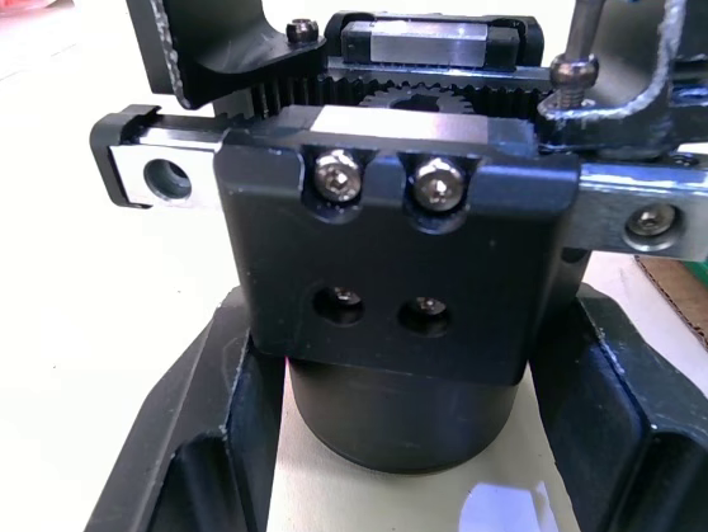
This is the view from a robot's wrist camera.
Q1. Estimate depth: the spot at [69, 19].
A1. The depth is 0.328 m.

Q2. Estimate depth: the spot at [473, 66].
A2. The depth is 0.075 m.

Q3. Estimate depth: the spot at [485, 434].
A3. The depth is 0.091 m.

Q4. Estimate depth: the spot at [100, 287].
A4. The depth is 0.134 m.

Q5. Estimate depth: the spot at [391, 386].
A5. The depth is 0.073 m.

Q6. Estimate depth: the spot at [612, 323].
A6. The depth is 0.069 m.

